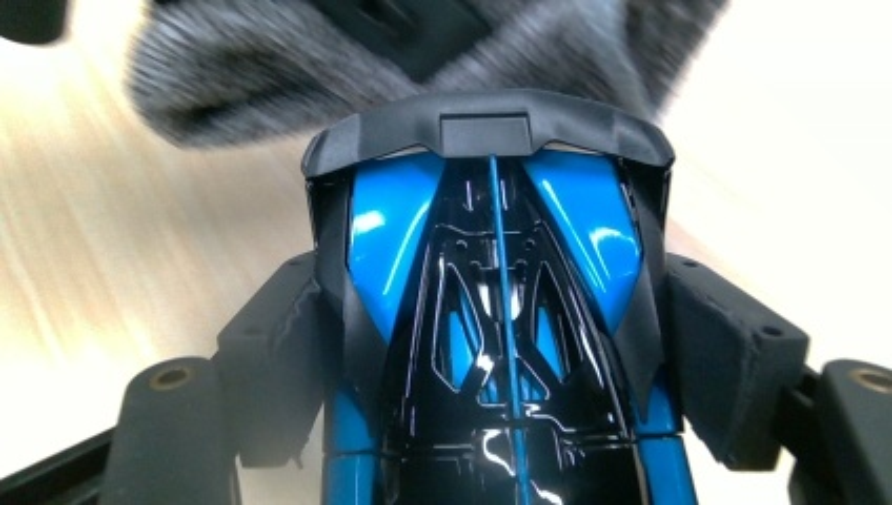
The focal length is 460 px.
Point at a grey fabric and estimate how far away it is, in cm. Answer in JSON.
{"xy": [264, 72], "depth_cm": 10.8}
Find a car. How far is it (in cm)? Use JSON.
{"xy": [495, 316], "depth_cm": 7.4}
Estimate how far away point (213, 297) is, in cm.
17.0
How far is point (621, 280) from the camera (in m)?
0.074
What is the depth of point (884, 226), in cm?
16.8
